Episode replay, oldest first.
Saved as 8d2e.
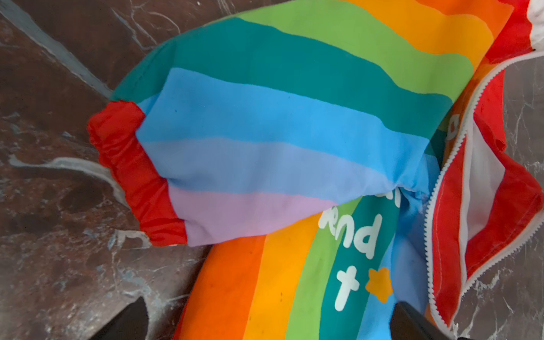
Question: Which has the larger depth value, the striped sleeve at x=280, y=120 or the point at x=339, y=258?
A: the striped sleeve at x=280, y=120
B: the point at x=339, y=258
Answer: B

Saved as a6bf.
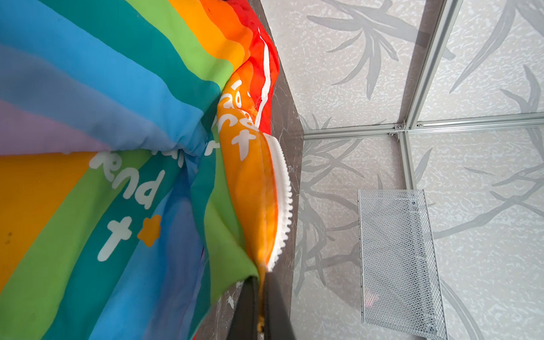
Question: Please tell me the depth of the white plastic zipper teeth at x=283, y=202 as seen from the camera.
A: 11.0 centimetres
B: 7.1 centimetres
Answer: A

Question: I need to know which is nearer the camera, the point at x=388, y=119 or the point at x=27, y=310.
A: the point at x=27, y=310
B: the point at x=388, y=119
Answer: A

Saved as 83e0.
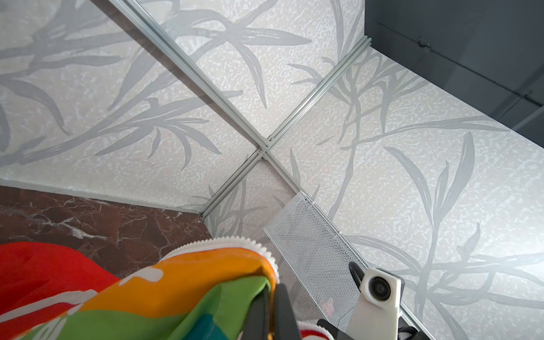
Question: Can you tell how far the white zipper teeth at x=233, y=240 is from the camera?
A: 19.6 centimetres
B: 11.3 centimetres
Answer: B

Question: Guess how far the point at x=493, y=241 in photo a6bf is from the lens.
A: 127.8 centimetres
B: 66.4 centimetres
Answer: B

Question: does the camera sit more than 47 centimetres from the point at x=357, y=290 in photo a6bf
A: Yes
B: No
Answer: A

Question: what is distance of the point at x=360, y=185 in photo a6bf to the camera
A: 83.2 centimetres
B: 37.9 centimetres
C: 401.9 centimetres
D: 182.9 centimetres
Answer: A

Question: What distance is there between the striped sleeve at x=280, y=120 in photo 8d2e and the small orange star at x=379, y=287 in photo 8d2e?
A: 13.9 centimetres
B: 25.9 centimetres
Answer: A

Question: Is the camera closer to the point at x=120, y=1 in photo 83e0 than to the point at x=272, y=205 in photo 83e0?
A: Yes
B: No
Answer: A

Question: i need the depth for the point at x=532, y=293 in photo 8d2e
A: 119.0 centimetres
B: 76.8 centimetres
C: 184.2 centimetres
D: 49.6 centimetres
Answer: D

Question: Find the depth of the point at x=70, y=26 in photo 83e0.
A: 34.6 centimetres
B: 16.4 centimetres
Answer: A

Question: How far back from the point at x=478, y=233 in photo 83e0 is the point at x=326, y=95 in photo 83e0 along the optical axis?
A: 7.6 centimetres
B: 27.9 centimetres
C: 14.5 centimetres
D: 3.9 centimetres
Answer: B

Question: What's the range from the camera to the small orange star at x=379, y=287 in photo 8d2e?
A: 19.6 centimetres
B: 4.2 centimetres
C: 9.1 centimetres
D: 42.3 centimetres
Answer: A

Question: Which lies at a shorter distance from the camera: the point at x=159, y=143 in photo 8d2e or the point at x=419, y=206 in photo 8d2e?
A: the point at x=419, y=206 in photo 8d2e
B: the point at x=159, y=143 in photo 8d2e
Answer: B

